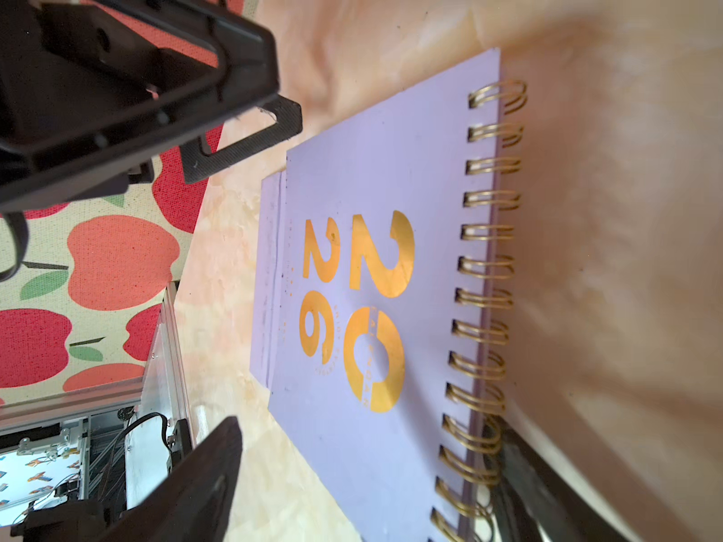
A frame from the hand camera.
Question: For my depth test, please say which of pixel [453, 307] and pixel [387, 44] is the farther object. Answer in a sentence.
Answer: That would be pixel [387, 44].

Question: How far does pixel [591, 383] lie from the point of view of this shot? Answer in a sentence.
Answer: I'd say 9.2cm.

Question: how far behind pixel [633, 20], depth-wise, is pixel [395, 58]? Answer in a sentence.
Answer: It's 6.5cm farther away.

